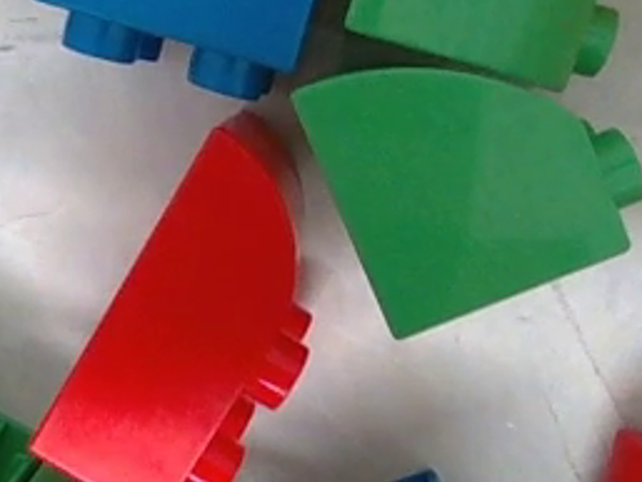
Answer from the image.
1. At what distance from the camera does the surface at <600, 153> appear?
About 4.5 inches.
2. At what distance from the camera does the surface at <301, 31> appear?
About 4.3 inches.
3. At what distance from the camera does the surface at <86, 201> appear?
About 5.7 inches.
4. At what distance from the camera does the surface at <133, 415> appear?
About 4.7 inches.
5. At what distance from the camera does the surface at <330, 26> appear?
About 5.4 inches.
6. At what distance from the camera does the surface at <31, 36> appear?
About 5.5 inches.
